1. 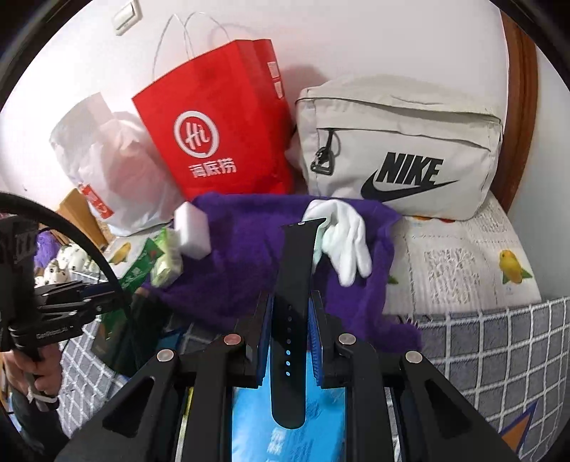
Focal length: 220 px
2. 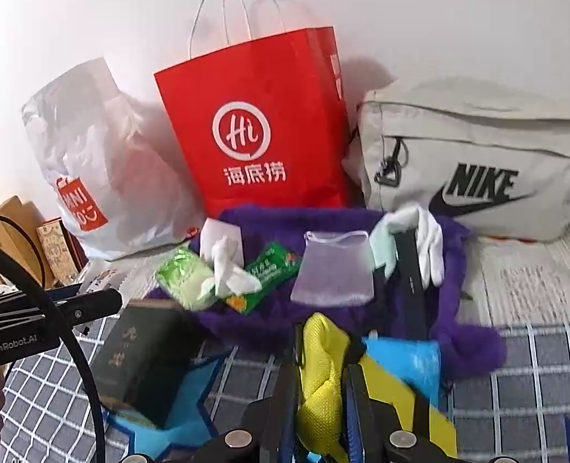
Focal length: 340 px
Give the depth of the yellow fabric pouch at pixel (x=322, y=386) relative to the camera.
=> Around 3.9 inches
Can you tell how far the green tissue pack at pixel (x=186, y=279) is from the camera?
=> Around 14.7 inches
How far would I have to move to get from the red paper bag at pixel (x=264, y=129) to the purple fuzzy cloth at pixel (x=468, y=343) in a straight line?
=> Around 13.6 inches
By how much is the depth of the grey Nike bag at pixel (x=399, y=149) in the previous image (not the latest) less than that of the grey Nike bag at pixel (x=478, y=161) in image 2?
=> 4.8 inches
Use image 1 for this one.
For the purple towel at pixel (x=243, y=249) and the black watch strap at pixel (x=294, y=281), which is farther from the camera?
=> The purple towel
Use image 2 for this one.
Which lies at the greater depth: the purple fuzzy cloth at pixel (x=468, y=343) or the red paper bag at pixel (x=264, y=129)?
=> The red paper bag
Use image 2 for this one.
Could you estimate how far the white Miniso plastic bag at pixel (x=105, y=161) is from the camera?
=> Around 17.1 inches
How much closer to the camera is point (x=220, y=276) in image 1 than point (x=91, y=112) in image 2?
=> 5.0 inches
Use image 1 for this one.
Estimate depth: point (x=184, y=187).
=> Around 15.5 inches
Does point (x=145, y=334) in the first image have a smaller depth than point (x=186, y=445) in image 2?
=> Yes
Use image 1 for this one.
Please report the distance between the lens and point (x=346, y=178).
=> Around 11.1 inches
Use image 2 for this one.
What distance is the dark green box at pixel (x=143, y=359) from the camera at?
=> Around 11.0 inches
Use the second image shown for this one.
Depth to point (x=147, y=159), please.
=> Around 19.6 inches
